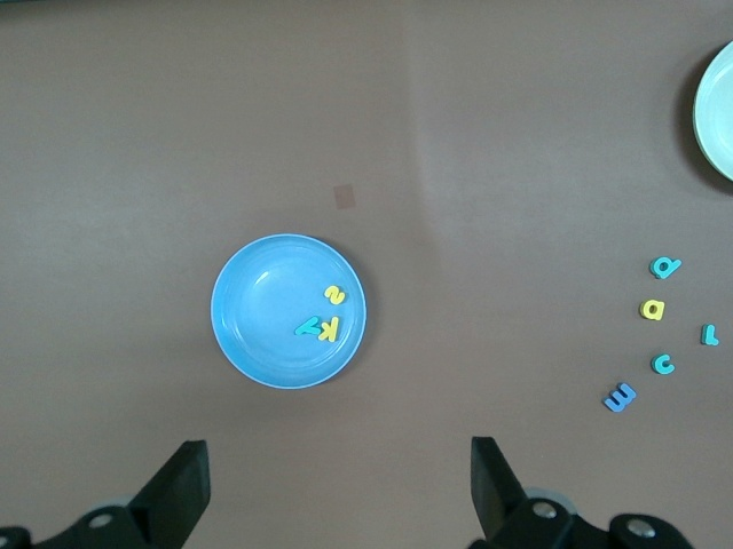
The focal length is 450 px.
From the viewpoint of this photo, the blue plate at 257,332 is 23.0 inches away.
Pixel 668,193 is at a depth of 21.8 inches.
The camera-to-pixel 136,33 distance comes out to 22.5 inches.
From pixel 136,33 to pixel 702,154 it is 29.1 inches.
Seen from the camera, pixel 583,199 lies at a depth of 22.0 inches.
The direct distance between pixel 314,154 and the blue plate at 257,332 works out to 9.6 inches.
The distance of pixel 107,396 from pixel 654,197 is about 30.3 inches.
